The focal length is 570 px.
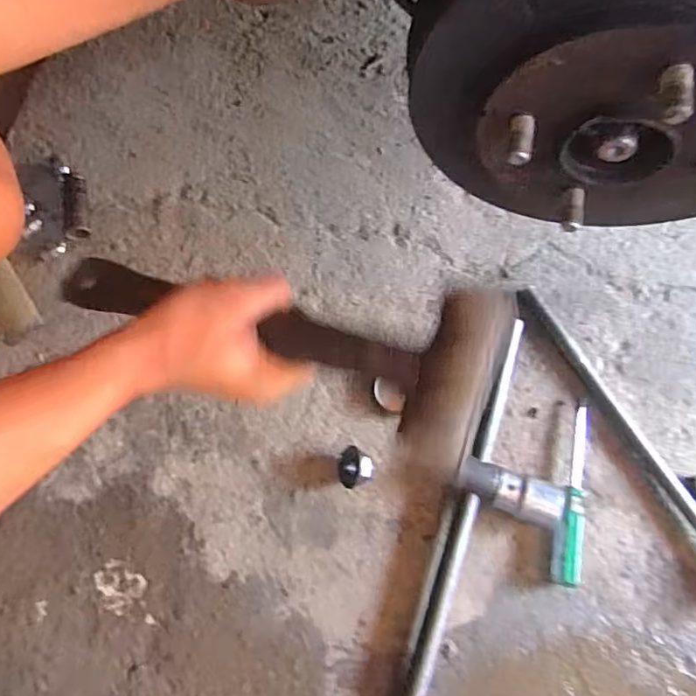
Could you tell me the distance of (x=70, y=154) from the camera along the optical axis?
0.669m

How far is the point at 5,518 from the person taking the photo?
55.0 cm

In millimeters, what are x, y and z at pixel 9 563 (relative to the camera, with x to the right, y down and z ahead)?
(-321, 201, 540)

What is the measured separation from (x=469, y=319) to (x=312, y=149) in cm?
48.0

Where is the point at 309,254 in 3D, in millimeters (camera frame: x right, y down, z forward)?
(-47, -111, 654)

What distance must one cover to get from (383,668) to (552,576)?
17.9 centimetres

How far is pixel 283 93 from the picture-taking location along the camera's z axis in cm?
71.7

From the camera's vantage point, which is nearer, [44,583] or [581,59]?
[581,59]

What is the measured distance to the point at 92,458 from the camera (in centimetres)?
57.5

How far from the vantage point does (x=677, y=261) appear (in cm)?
67.7

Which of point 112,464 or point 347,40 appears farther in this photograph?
point 347,40

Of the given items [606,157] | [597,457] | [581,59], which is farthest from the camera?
[597,457]

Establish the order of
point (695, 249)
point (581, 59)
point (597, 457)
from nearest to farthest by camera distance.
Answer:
1. point (581, 59)
2. point (597, 457)
3. point (695, 249)

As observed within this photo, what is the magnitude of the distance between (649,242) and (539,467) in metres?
0.304

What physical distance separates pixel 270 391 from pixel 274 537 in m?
0.278

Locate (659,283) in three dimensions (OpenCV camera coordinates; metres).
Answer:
(0.356, -0.077, 0.669)

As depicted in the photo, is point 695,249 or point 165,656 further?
point 695,249

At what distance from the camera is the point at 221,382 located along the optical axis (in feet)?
1.098

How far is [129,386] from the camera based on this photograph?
12.69 inches

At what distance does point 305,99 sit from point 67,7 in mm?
546

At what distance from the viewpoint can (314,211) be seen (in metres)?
0.670

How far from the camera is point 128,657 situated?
0.530m

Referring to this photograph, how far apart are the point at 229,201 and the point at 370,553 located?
1.375 ft
